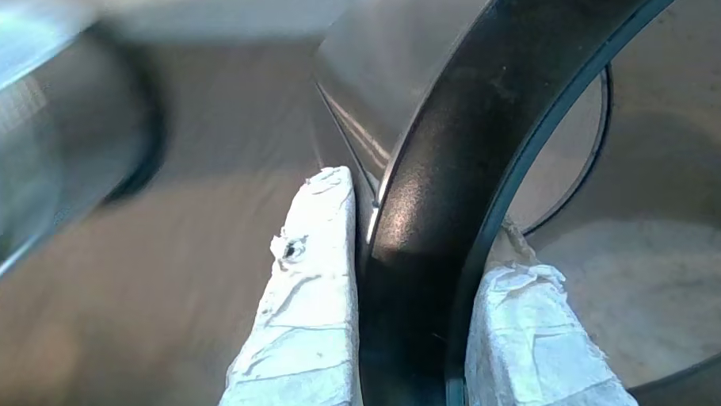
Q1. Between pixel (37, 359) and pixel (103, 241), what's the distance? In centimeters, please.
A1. 18.4

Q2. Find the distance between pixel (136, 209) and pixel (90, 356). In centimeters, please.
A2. 21.1

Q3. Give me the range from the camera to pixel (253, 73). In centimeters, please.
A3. 63.2

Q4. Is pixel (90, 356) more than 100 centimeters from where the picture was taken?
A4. no

